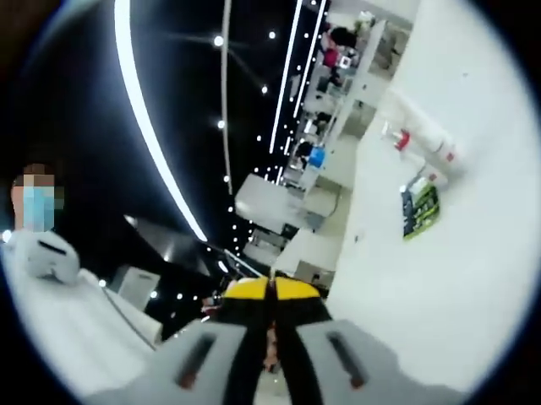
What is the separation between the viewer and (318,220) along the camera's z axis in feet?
14.78

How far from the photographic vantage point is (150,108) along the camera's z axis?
5.299 feet

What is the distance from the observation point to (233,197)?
201.83 inches

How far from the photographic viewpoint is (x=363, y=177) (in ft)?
2.36

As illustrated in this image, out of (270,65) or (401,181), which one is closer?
(401,181)

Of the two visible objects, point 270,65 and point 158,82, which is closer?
point 158,82

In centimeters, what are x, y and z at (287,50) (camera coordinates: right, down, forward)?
(44.1, -399.0, 342.5)

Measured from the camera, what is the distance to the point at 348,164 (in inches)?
105.96

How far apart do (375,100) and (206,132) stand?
108.23 inches

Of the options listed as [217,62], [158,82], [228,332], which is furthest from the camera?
[217,62]

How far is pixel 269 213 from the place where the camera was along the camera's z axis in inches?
188.95

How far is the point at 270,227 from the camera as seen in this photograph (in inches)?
200.63

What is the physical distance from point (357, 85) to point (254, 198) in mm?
3847

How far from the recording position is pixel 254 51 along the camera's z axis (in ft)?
8.78

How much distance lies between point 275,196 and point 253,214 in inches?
32.97

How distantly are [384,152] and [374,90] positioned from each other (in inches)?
67.00

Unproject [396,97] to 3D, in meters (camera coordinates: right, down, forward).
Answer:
(0.190, -0.157, 0.185)

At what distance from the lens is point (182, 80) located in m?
1.80

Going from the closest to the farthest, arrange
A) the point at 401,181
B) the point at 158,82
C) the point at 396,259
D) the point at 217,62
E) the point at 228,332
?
the point at 228,332 < the point at 396,259 < the point at 401,181 < the point at 158,82 < the point at 217,62

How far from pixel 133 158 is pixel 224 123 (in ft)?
5.54

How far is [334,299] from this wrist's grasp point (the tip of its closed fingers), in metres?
0.48

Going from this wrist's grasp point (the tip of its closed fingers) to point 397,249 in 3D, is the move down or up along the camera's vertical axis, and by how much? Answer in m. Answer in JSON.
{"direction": "down", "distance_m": 0.053}

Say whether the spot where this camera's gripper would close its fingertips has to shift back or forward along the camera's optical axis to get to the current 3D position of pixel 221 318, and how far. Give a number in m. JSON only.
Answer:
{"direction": "back", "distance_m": 0.068}

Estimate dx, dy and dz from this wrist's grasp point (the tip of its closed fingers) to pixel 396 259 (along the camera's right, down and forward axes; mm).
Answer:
(256, 71, 164)

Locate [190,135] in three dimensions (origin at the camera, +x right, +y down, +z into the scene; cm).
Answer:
(-133.1, -107.2, 257.5)

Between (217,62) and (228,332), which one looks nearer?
(228,332)

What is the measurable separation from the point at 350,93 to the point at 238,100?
2.22 m
